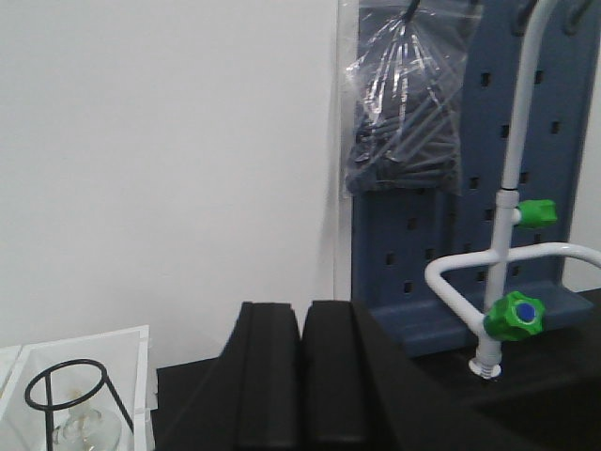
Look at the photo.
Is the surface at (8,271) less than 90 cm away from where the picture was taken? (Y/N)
Y.
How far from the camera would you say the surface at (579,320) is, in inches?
It's roughly 30.4 in from the lens.
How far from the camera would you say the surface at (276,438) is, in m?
The camera is 0.071 m from the surface at (276,438).
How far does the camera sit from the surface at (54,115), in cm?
I'd say 58.9 cm.
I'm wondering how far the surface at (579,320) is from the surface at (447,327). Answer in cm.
I get 23.6 cm.
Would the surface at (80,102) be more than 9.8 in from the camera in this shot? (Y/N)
Y.
